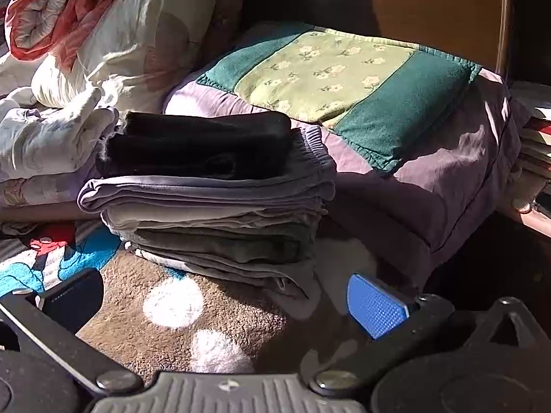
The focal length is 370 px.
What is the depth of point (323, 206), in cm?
40.1
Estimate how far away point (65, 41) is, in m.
0.88
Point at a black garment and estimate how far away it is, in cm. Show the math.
Pixel: (237, 147)
Endpoints: (106, 146), (290, 145)
Span in the image = √((290 - 106)² + (146 - 145)²) = 184 px
True span ≈ 20.7 cm
Depth = focal length × true span / span in the image = 370 × 20.7 / 184 = 41.6 cm
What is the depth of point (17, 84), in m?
1.26
